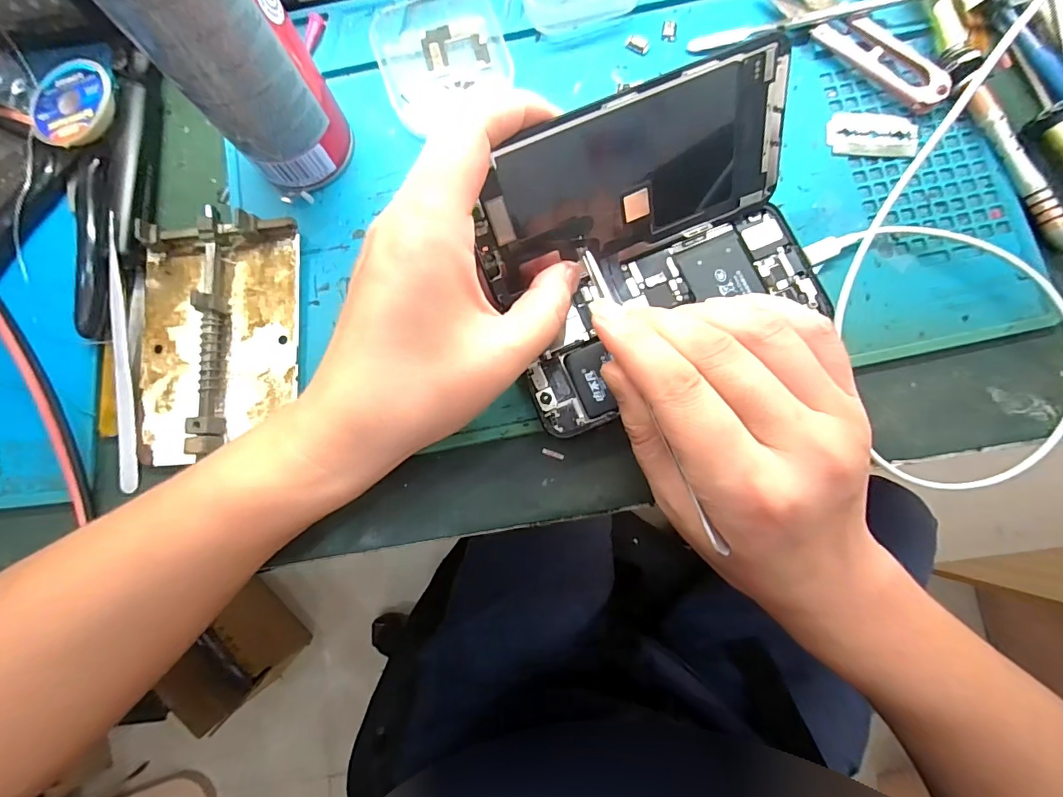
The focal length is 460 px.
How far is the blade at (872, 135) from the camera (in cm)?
22.7
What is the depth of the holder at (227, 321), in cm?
22.0
